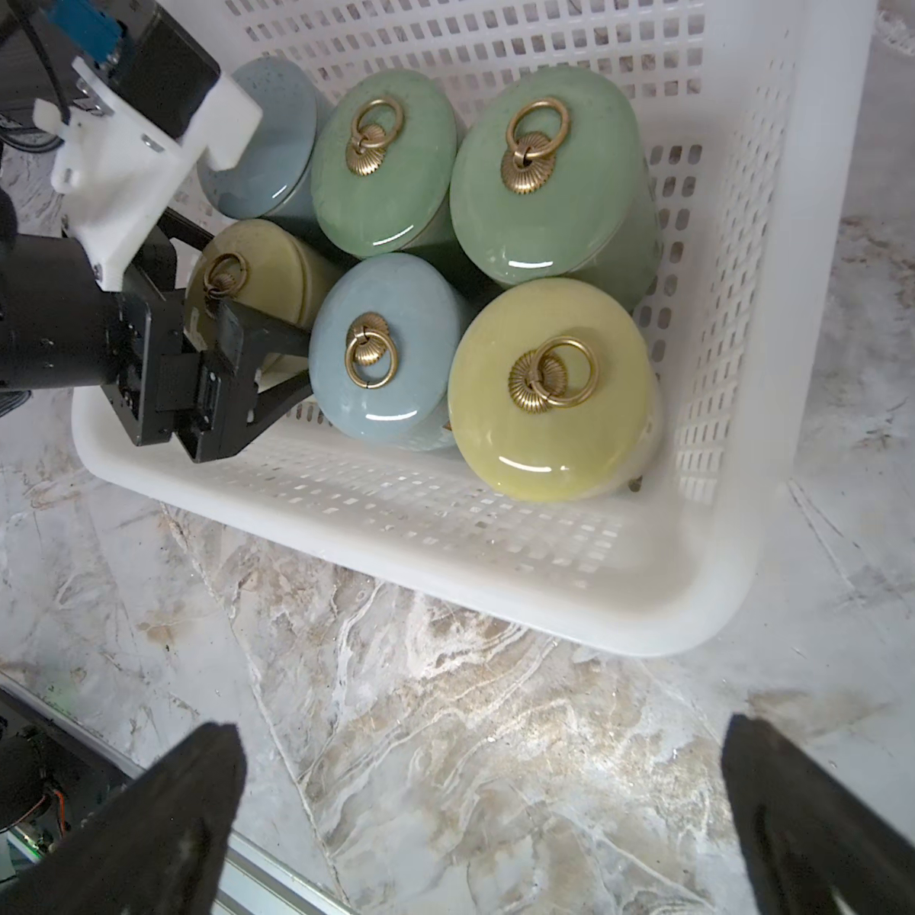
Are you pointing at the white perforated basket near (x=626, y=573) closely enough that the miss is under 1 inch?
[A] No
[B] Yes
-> [A] No
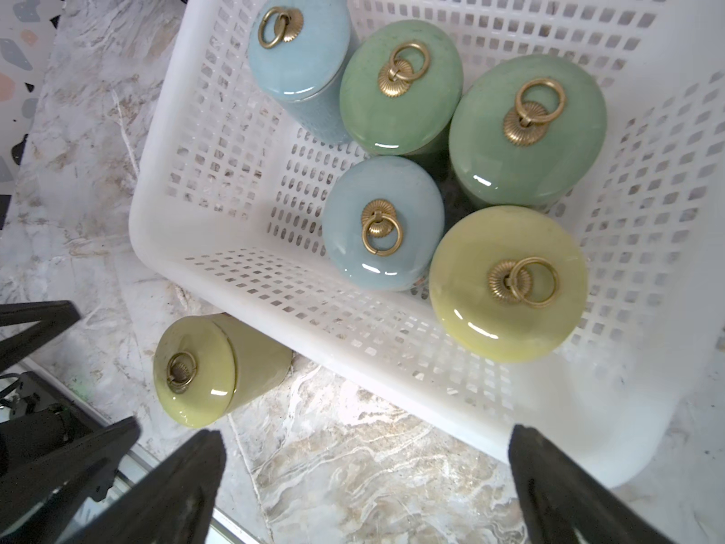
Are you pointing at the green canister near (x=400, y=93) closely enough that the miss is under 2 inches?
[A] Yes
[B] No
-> [B] No
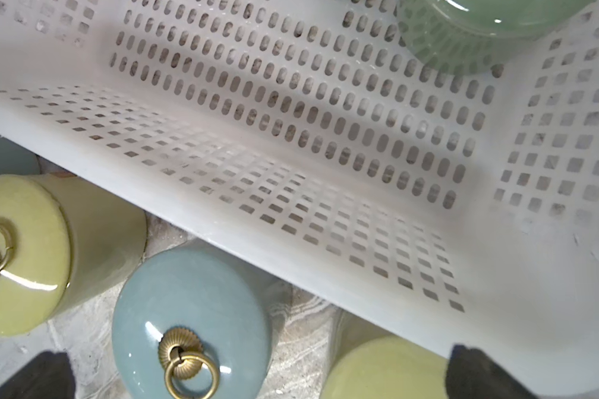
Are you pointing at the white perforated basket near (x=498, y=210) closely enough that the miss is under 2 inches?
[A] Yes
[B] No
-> [B] No
